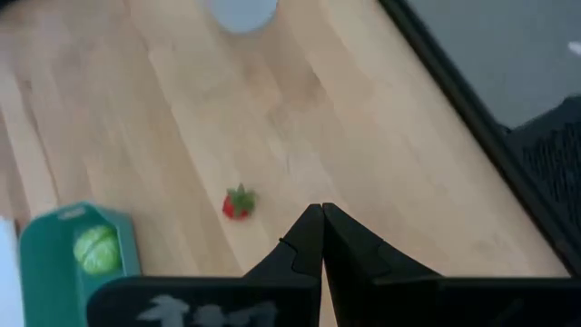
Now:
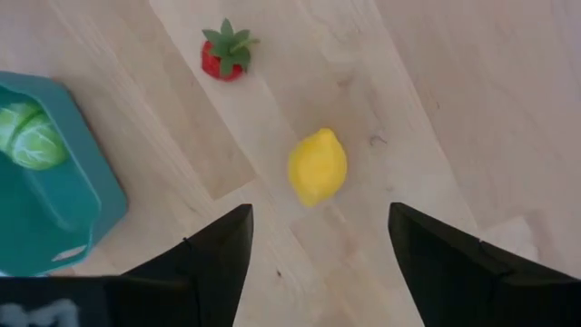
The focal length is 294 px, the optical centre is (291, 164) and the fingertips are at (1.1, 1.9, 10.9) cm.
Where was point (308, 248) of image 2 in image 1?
out of view
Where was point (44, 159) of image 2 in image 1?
[102, 266]
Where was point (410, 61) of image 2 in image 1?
[353, 213]
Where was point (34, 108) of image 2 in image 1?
[109, 230]
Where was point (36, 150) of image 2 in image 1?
[100, 259]
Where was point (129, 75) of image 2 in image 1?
[175, 214]
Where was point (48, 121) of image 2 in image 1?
[115, 239]
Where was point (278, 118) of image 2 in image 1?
[267, 248]
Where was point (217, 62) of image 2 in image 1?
[232, 208]
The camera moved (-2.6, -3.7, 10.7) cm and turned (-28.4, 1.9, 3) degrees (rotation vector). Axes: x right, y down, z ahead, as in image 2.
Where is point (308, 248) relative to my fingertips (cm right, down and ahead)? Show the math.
Same point in image 1: out of view, so can't triangulate
Depth by eye ≈ 26.1 cm
Right of the camera = (x − centre x) × depth ÷ focal length = (308 − 291) × 26.1 ÷ 294 = 1.5 cm
Down from the camera = (y − centre y) × depth ÷ focal length = (248 − 164) × 26.1 ÷ 294 = 7.5 cm
Offset = (right, down, depth) − fingertips = (1.5, 7.5, 26.1) − (1.1, 1.9, 10.9) = (0.4, 5.6, 15.2) cm
Between the fingers? no
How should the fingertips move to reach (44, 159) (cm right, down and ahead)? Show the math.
Same point in image 1: (102, 266)
Lens distortion: small
Without the rotation = (102, 266) rotated by (28.4, -1.9, -3) degrees = (100, 126)
Shift in x = 100 − 44 = 56 px
Pixels from centre = 100 − 291 = -191 px
Depth = (focal length × move right − pixels from centre × move ahead) ÷ shift = (294 × (-2.6) − (-191) × 10.7) ÷ 56 = (-764.4 − (-2043.7)) ÷ 56 = 1279.3 ÷ 56 = 22.8 cm
Right of the camera ≈ -19.4 cm
Down from the camera ≈ -0.4 cm
Offset = (right, down, depth) − fingertips = (-19.4, -0.4, 22.8) − (1.1, 1.9, 10.9) = (-20.5, -2.3, 11.9) cm
Between the fingers? no
